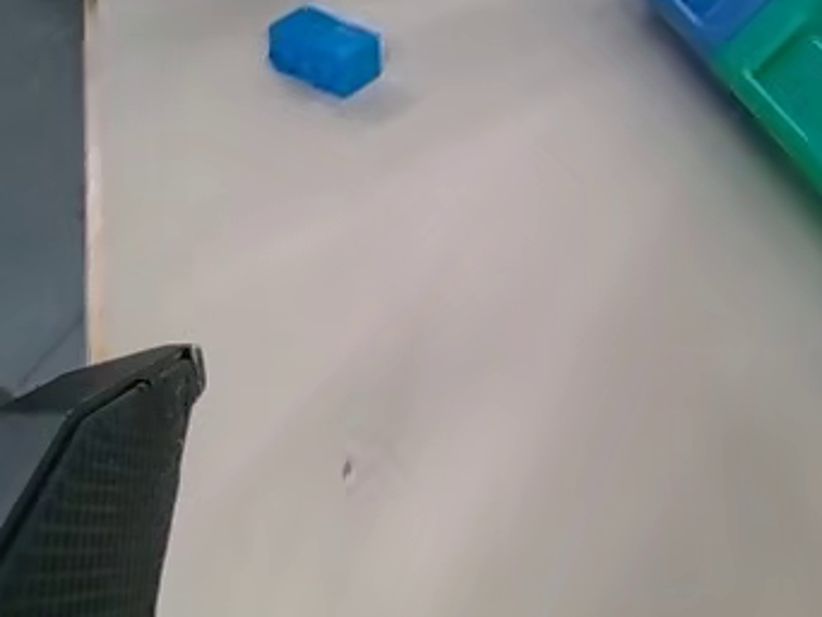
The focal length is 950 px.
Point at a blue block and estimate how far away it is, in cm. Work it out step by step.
Location: (325, 51)
Edge pixels: (271, 29), (379, 74)
Apparent size = sqrt((379 - 271)**2 + (74 - 29)**2) = 117 px
Physical size ~ 3.6 cm
Distance from the camera = focal length * physical size / apparent size = 950 * 3.6 / 117 = 29.2 cm
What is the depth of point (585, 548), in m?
0.20
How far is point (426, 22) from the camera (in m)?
0.34
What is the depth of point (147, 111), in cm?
29.8
